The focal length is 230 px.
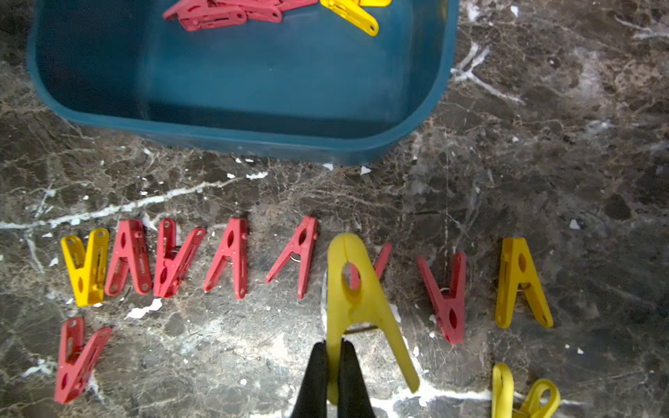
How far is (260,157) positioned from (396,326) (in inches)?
6.10

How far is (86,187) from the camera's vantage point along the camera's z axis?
0.203 metres

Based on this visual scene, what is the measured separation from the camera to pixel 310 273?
0.583 feet

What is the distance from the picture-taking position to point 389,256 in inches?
6.84

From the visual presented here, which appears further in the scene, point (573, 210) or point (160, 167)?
point (160, 167)

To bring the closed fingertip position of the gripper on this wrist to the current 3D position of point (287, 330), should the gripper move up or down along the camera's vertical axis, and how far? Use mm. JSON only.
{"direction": "down", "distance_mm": 30}

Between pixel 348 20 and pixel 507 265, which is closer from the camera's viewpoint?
pixel 507 265

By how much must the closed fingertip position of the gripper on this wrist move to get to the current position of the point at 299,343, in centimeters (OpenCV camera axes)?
(-2.4, 3.8, 7.9)

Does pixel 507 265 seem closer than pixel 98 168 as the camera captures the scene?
Yes

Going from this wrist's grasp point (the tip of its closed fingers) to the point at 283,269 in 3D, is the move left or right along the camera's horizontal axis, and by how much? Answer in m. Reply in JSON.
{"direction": "left", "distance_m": 0.037}

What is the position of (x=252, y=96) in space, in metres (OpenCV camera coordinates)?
(-0.064, -0.090, 0.192)

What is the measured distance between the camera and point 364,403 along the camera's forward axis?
0.063 m

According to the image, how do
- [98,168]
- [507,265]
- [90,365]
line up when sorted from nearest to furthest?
[507,265]
[90,365]
[98,168]

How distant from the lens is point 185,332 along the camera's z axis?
183 millimetres

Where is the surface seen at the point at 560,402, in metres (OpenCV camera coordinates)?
(0.152, 0.116, 0.155)

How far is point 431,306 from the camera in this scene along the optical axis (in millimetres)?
168

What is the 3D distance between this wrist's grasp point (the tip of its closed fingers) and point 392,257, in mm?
92

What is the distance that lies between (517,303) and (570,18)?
0.203 m

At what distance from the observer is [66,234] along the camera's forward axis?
7.89 inches

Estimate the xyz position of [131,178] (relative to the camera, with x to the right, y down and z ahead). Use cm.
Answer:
(-17.0, -2.8, 20.0)

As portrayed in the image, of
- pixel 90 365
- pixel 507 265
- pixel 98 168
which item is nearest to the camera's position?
pixel 507 265

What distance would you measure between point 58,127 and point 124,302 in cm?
16.2

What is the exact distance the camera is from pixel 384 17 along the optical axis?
187mm

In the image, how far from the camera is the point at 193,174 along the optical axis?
194mm

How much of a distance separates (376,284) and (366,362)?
11.5 centimetres

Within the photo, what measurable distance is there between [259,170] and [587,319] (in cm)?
25.3

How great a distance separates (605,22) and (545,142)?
9.7 cm
